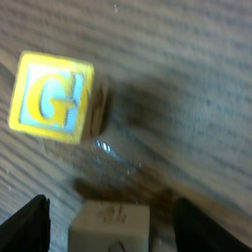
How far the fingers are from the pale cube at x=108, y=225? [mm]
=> 11 millimetres
